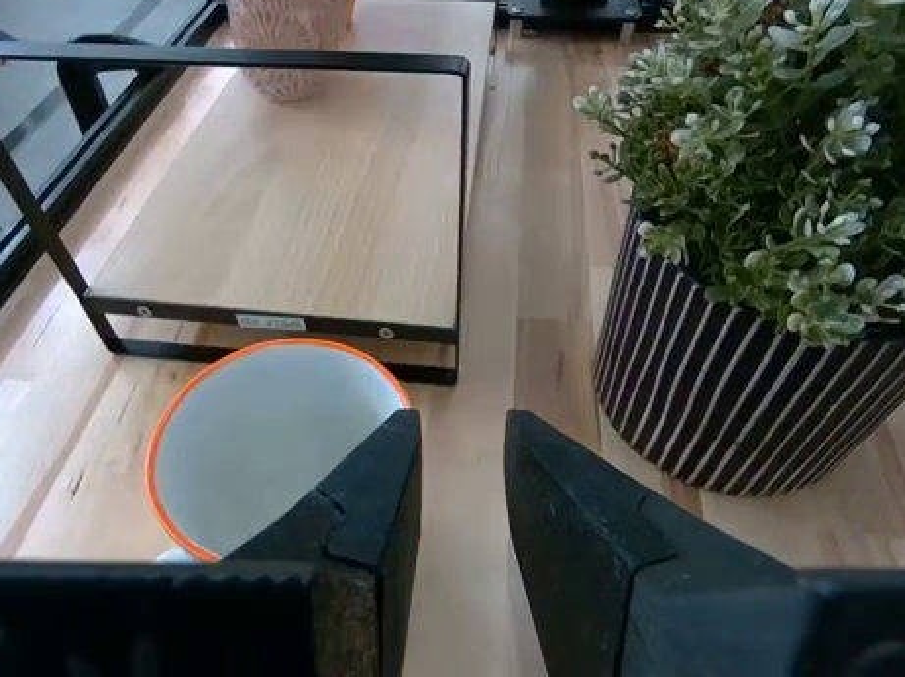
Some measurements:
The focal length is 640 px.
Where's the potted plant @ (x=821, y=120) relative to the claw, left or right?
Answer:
Looks like right.
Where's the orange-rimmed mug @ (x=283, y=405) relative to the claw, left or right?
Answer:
Looks like left.
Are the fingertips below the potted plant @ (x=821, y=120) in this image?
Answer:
Yes.
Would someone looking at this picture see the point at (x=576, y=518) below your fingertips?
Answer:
Yes.
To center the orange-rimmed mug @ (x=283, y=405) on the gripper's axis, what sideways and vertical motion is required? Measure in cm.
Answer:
You'd move 5.9 centimetres to the left and 5.4 centimetres down.
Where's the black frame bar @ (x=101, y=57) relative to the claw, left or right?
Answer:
Looks like left.
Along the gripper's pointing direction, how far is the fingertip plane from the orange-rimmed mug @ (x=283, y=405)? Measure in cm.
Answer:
Still 12.0 centimetres.
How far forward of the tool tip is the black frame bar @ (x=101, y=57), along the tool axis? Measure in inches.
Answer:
6.2 inches.
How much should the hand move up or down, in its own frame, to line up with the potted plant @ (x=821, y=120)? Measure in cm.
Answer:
The up/down move of the end effector in its own frame that lines it up with the potted plant @ (x=821, y=120) is 5.0 centimetres up.
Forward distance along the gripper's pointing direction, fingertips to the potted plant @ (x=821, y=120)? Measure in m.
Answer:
0.095 metres ahead.
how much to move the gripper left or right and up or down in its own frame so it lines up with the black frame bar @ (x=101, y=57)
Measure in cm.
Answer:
The sideways and vertical offset from the gripper's axis to the black frame bar @ (x=101, y=57) is 12.7 centimetres to the left and 7.0 centimetres up.
